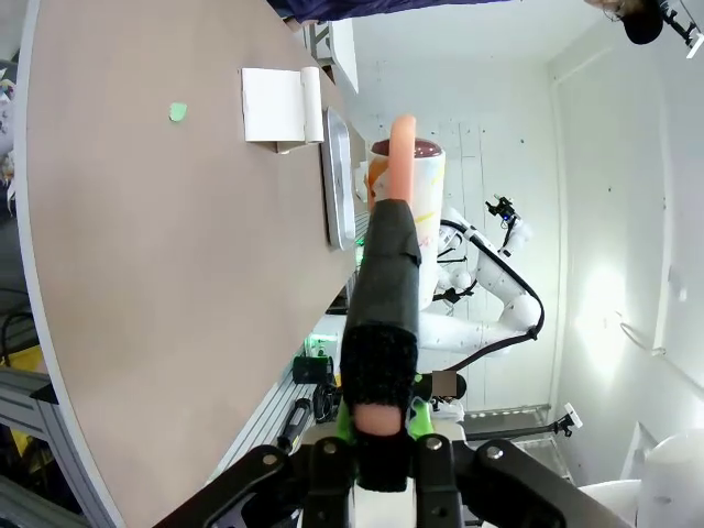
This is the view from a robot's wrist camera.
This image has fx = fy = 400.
So which is further, pixel [567, 377] or pixel [524, 44]? -> pixel [567, 377]
What is the range offset of pixel [532, 384] behind pixel [381, 426] in feet? -> 13.9 feet
Of the two, pixel [349, 240] and pixel [376, 54], which is closest to the camera? -> pixel [349, 240]
Taking 3.1 feet as the threshold, is pixel [635, 62] beyond it from the camera? -> yes
